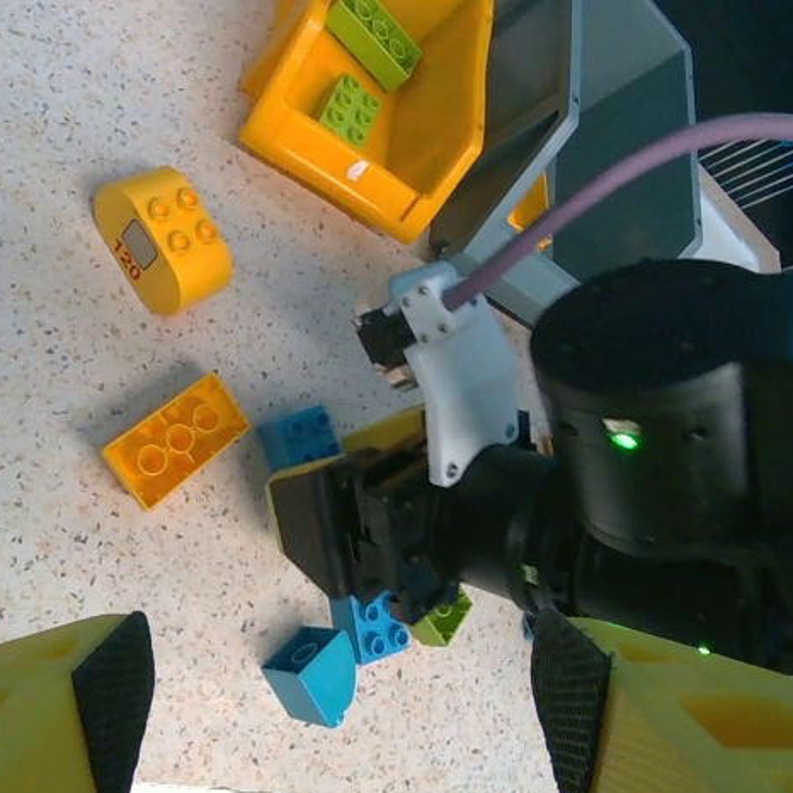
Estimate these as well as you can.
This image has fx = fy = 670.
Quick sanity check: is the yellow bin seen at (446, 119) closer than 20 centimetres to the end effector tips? No.
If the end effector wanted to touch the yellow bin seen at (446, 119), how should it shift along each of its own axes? 5.8 centimetres right, 4.7 centimetres up, 36.1 centimetres forward.
